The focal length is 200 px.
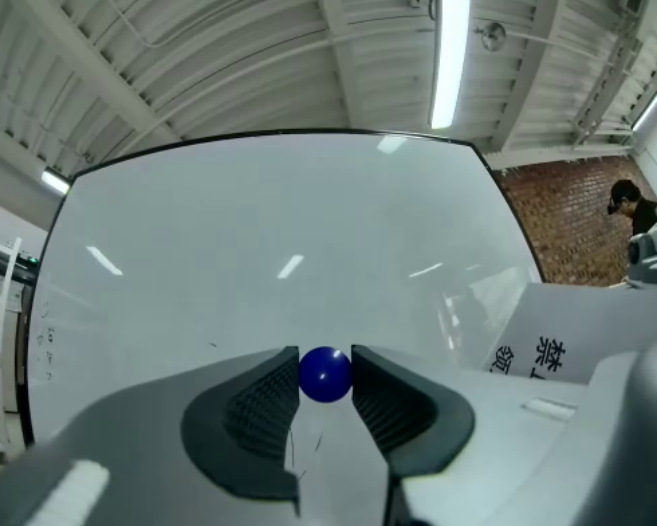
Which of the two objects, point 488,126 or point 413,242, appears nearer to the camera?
point 413,242

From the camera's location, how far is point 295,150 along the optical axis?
0.351 m

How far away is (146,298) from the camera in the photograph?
0.765ft

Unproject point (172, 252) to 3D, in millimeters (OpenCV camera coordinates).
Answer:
(-237, -12, 260)

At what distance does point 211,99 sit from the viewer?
3.537 ft

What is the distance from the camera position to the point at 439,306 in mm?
280

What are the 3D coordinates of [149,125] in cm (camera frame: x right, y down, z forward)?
(-130.0, -97.9, 96.9)

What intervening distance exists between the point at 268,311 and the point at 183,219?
0.687 feet

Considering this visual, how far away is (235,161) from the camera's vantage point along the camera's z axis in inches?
12.93

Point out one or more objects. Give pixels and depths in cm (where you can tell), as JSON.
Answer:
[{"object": "magnet", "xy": [325, 375], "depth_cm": 9.3}, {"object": "printed sheet", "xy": [571, 342]}]

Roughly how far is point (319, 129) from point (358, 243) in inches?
10.84

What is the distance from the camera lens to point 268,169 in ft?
1.080

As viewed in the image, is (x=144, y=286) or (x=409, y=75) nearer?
(x=144, y=286)

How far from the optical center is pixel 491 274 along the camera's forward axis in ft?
1.014

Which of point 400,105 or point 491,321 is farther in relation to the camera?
point 400,105

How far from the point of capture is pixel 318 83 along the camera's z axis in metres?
1.140

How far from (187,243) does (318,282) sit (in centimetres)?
20.9

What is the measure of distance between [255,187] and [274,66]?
53.62 inches
